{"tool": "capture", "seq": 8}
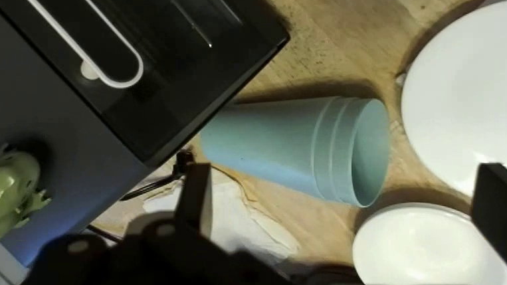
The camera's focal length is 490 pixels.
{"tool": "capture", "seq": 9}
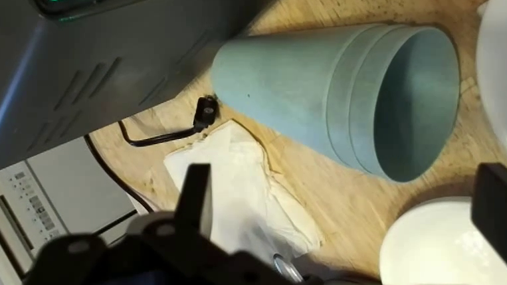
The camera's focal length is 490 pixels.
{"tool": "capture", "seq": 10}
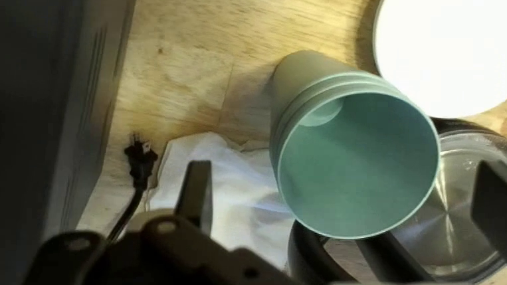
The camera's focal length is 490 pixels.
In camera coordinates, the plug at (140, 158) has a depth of 410 mm.
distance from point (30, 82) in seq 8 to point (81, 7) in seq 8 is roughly 62 mm
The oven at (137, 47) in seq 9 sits 277 mm from the camera.
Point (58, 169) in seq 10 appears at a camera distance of 199 mm.
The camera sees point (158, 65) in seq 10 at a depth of 388 mm.
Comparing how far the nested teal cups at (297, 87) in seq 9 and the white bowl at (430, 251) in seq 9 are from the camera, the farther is the white bowl.
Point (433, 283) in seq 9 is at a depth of 356 mm.
